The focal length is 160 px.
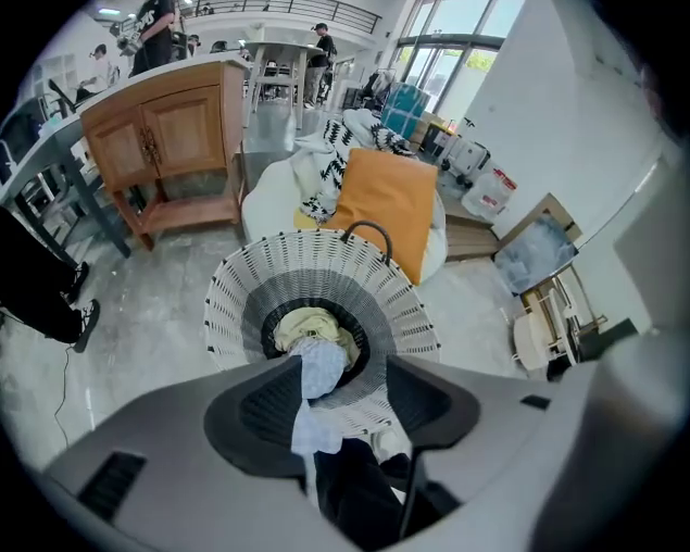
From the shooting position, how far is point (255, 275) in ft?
1.211

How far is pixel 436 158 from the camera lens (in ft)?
7.214

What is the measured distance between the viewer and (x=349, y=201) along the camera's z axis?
1.975 ft

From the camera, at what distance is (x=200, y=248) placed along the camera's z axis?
0.682 meters

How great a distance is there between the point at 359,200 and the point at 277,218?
1.178ft

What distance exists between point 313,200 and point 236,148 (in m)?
0.444

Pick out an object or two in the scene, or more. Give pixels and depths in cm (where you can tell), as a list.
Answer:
- basket (249, 284): 36.3 cm
- pale blue checked cloth (315, 391)

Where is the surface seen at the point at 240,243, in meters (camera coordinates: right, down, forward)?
(-0.538, -0.166, 0.757)

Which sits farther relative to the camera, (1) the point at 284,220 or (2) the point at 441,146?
(2) the point at 441,146

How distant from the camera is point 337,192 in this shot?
0.685 meters

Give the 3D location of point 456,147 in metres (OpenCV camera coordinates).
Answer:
(1.534, -1.767, 1.638)

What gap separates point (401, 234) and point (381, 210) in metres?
0.112

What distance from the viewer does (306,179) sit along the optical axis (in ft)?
2.326

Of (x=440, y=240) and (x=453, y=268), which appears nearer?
(x=440, y=240)

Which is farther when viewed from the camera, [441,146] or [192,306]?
[441,146]

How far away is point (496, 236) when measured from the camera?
173.7 centimetres

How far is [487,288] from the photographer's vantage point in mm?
1205

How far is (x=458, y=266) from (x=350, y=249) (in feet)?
4.034
